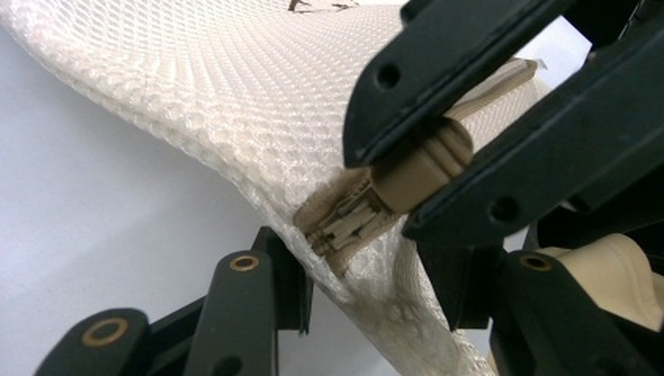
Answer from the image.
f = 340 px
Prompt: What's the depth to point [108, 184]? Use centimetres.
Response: About 10.5 cm

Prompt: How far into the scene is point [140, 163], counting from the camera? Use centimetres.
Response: About 11.2 cm

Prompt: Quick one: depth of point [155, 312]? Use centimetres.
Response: About 9.5 cm

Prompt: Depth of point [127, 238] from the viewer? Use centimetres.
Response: About 10.1 cm

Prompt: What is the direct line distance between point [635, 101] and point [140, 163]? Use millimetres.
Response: About 123 mm

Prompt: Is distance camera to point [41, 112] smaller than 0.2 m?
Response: Yep

